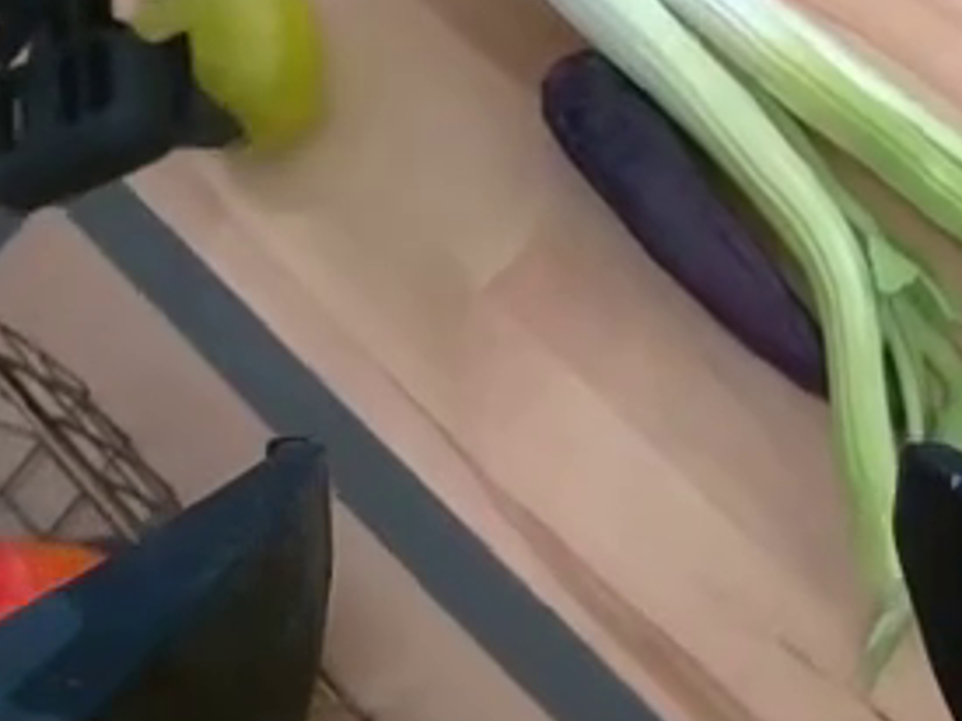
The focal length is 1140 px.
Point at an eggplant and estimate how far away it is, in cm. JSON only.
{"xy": [690, 229], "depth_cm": 37.6}
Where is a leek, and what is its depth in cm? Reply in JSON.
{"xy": [816, 110], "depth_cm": 37.1}
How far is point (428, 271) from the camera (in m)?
0.424
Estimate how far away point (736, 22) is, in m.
0.380
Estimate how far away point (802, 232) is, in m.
0.360
